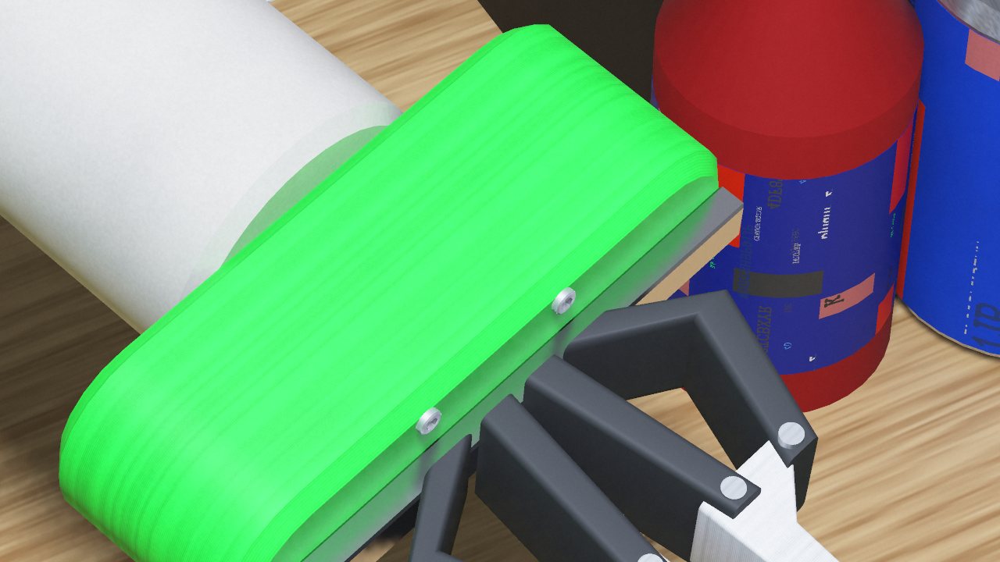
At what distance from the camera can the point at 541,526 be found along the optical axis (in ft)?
2.540

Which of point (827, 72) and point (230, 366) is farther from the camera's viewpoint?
point (827, 72)

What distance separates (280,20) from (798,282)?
0.237m

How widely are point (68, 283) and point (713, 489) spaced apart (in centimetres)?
33.7

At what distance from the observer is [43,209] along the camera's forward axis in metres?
0.796

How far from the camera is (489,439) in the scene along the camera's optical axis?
2.531ft

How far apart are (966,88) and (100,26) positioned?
26.8cm

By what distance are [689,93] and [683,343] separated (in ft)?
0.645

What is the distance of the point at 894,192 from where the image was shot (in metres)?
1.007

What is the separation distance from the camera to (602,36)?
1.091m

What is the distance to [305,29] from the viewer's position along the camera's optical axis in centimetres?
112.5

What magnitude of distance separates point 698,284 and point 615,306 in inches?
8.97

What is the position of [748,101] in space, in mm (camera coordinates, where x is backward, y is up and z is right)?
(-973, 39, 54)

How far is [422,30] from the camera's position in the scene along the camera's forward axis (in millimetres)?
1126

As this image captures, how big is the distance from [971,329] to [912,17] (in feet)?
0.301

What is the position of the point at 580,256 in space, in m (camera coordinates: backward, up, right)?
(-0.781, 0.004, 0.014)

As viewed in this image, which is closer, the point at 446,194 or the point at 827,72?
the point at 446,194

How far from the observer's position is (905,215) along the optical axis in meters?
1.044

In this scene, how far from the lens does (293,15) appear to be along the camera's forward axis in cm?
112.9

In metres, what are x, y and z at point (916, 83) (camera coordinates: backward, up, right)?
(-0.987, 0.043, 0.091)
